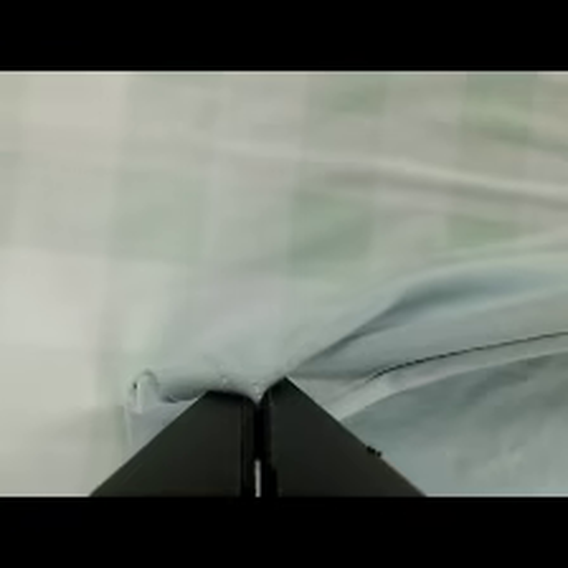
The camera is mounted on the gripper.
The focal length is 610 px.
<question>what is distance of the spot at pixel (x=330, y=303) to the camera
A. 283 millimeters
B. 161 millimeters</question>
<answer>A. 283 millimeters</answer>
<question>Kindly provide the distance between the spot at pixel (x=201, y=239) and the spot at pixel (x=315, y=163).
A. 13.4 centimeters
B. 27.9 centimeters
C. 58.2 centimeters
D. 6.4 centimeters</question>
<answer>D. 6.4 centimeters</answer>
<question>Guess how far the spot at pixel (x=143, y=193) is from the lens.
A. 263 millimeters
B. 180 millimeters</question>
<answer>A. 263 millimeters</answer>
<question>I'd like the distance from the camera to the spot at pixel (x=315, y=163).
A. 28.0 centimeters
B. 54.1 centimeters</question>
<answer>A. 28.0 centimeters</answer>
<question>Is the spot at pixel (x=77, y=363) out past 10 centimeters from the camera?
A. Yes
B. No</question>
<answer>A. Yes</answer>
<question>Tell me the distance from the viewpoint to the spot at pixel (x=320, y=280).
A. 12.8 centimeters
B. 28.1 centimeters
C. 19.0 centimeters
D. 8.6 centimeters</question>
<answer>B. 28.1 centimeters</answer>
